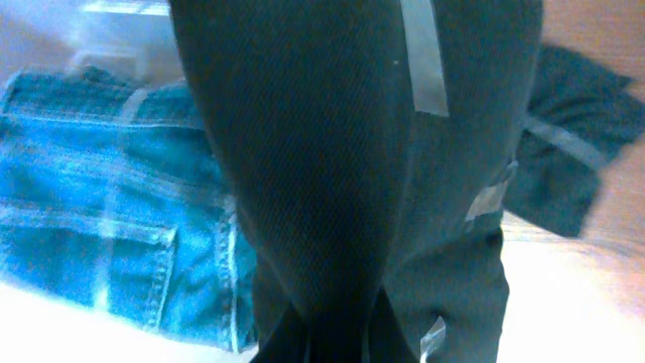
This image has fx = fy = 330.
I'm checking: the spot at (137, 235) further than 60 cm from the camera? Reply YES or NO.
NO.
What's the range from the camera to the spot at (110, 68), in cm? Roughly is fine.
About 34 cm.
Tell me how much more distant the spot at (104, 346) is than the spot at (128, 261). Use cm. Roughly is fine.
About 10 cm.
